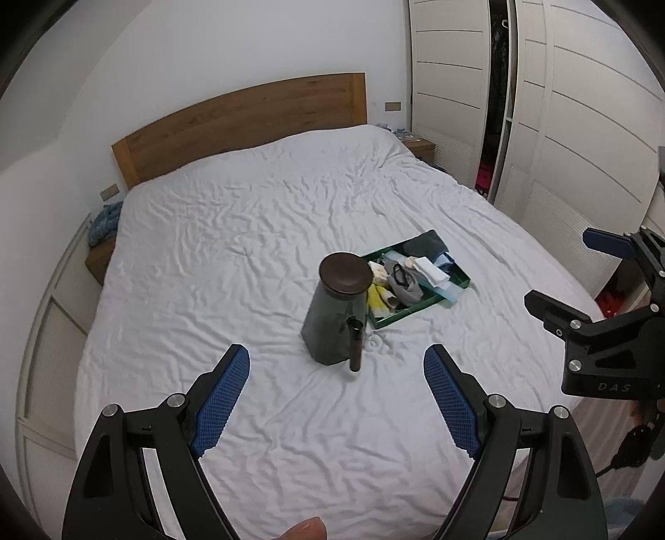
<question>I'd like to know the distance between the brown lid at pixel x=346, y=273 and the green tray at pixel x=418, y=310. In centimetres, please.</question>
<answer>Straight line: 26.6 centimetres.</answer>
<question>If you stretched a string from the bed at pixel x=249, y=233 straight to pixel x=349, y=344, how long would it be (centimetres)?</question>
<answer>Just about 57.8 centimetres.</answer>
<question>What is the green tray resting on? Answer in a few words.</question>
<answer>On the white bedding</answer>
<question>Pick the nearer of the brown lid at pixel x=346, y=273 and the green tray at pixel x=418, y=310.</question>
<answer>The brown lid is closer to the camera.</answer>
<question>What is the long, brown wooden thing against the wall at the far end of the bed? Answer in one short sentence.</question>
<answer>It is the headboard of the bed.</answer>
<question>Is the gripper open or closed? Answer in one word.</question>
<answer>Open</answer>
<question>What distance separates the bed at pixel x=249, y=233 from the camera (centimetres)?</question>
<answer>84.6 centimetres, roughly.</answer>
